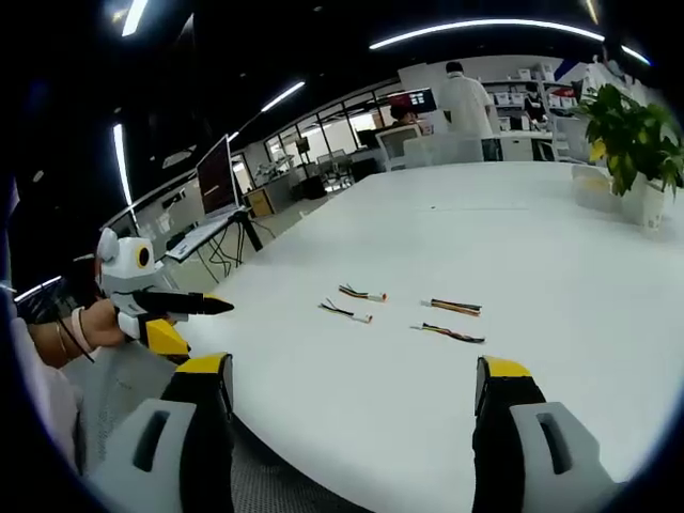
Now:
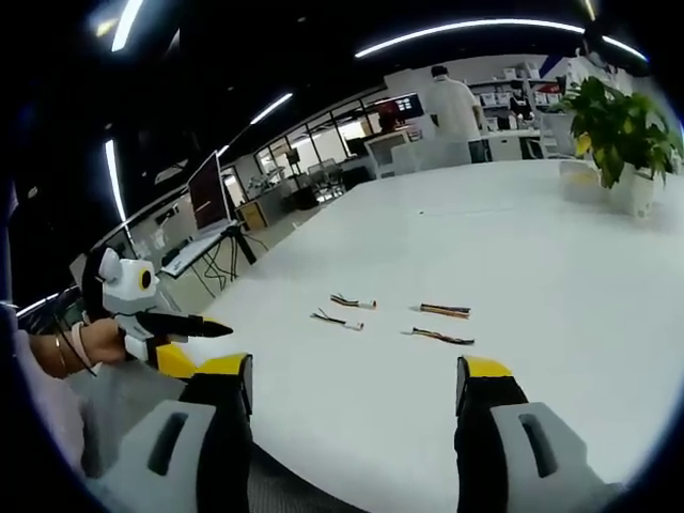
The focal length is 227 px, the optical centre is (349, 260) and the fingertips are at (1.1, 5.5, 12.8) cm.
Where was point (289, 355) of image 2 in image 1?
[293, 345]
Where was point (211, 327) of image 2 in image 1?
[211, 304]
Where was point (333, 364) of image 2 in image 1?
[340, 357]
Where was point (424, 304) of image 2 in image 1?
[434, 299]
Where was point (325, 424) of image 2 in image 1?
[328, 419]
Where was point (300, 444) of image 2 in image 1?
[301, 438]
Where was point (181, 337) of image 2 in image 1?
[180, 315]
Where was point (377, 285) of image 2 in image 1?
[386, 278]
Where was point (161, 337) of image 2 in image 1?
[159, 315]
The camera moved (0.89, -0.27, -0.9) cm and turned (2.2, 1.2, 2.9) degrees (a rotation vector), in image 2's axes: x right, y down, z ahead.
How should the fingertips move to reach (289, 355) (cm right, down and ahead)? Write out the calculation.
In image 1: (293, 345)
Lens distortion: small
With the camera's turn undone = (293, 345) rotated by (-2.2, -1.2, -2.9) degrees = (292, 358)
Parallax in x = 292 - 289 = 3 px, too small to triangulate
Estimated depth ≈ 30.1 cm
Right of the camera ≈ -8.8 cm
Down from the camera ≈ 13.9 cm
Offset = (right, down, depth) - fingertips = (-8.8, 13.9, 30.1) - (1.1, 5.5, 12.8) = (-9.9, 8.4, 17.3) cm
Between the fingers? no
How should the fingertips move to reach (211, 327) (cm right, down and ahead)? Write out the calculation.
In image 1: (211, 304)
Lens distortion: too large to triangulate
Estimated depth ≈ 26.5 cm
Right of the camera ≈ -19.4 cm
Down from the camera ≈ 9.5 cm
Offset = (right, down, depth) - fingertips = (-19.4, 9.5, 26.5) - (1.1, 5.5, 12.8) = (-20.5, 4.0, 13.7) cm
Between the fingers? no
